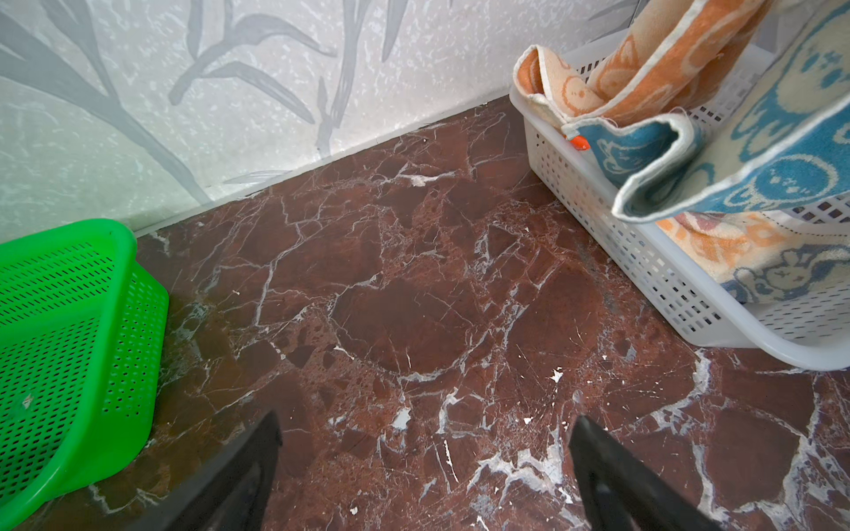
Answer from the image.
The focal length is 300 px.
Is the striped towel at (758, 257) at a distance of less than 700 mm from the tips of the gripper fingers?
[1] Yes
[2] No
[1]

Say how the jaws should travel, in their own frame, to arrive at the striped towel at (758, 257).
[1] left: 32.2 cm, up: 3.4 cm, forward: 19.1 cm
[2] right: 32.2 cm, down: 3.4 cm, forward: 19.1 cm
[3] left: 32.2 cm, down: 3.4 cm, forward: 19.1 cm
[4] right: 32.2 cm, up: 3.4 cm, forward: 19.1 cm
[2]

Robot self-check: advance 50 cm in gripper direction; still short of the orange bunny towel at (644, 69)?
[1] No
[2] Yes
[1]

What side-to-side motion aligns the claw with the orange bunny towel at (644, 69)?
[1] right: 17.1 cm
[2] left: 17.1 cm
[1]

